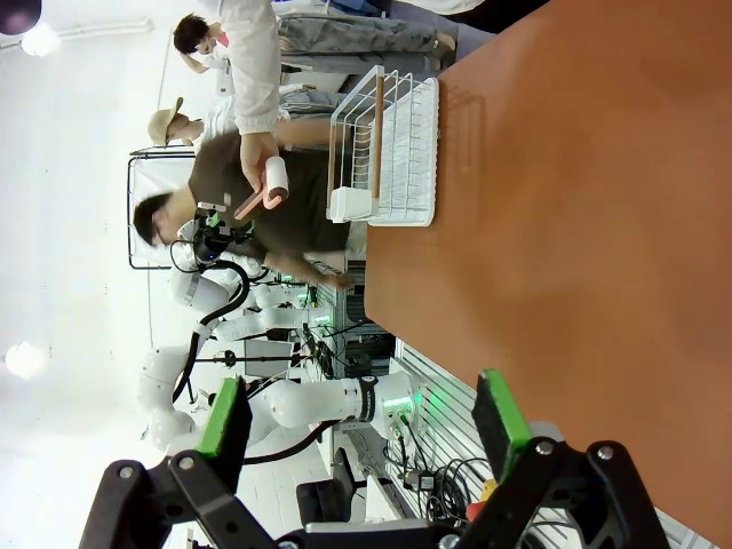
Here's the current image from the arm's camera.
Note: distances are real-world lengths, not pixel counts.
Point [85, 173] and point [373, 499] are 3.30 m apart.
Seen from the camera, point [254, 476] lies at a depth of 3.01 m.
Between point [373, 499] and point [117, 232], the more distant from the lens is point [117, 232].
